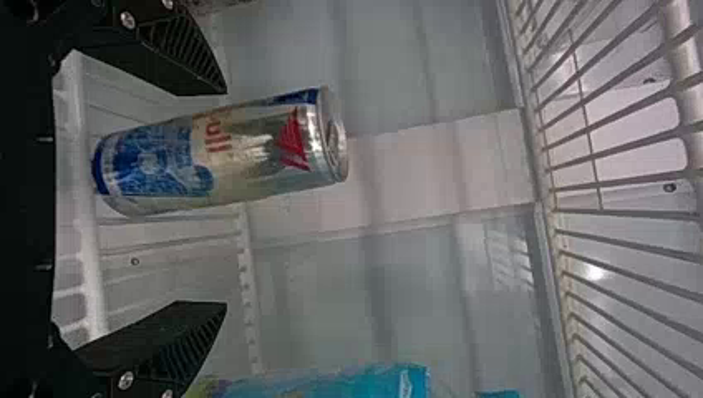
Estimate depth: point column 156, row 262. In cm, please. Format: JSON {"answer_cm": 25.0}
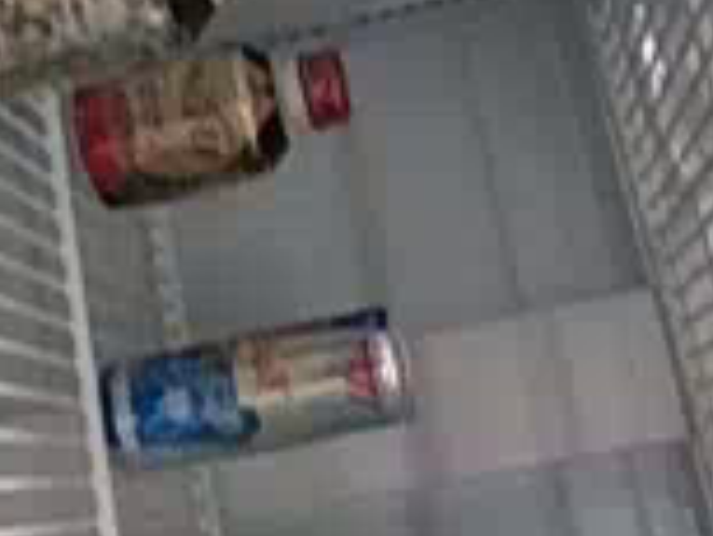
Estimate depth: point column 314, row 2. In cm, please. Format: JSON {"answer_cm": 57.7}
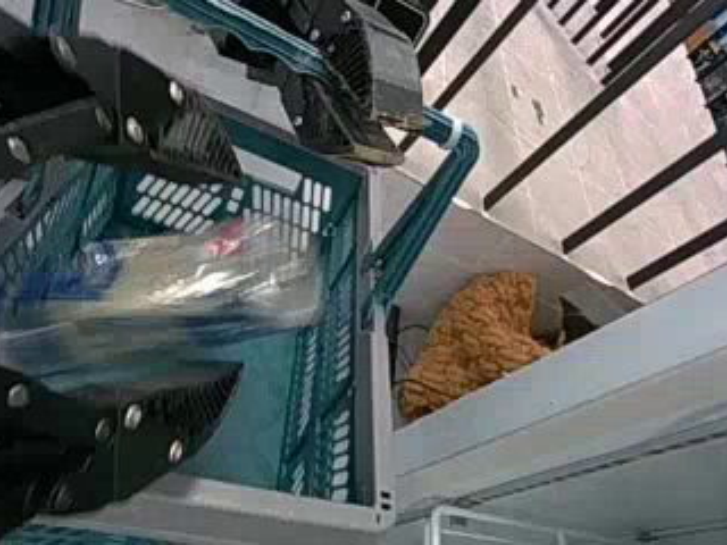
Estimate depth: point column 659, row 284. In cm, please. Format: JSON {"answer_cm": 148.2}
